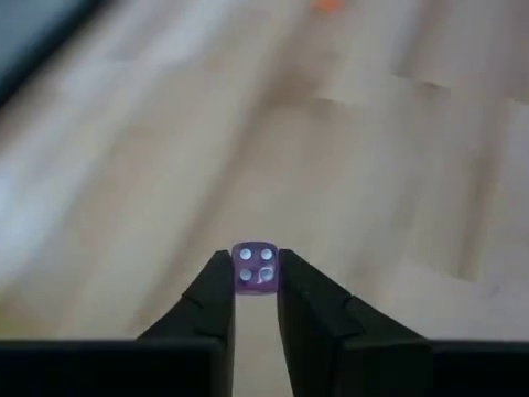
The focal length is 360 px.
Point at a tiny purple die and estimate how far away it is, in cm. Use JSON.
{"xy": [255, 254], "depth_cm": 10.6}
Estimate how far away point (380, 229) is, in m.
0.23
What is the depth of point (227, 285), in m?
0.08
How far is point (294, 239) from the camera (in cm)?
23.7
